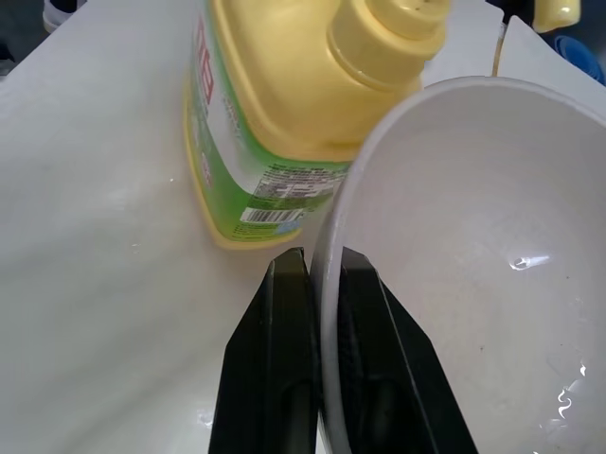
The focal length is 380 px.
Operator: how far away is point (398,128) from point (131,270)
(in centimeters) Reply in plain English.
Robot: The direct distance between point (131,270) and point (398,128) works out to 19.0cm.
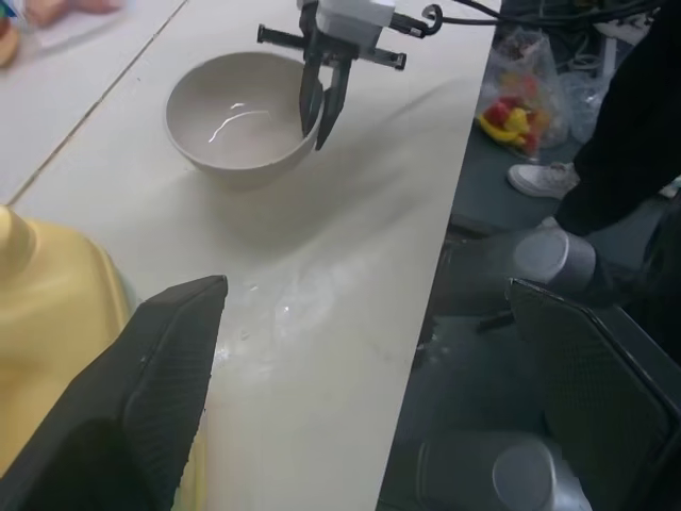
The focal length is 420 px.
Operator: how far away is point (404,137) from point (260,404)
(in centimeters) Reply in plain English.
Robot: The direct distance between point (260,404) and point (404,137) works out to 28.2cm.
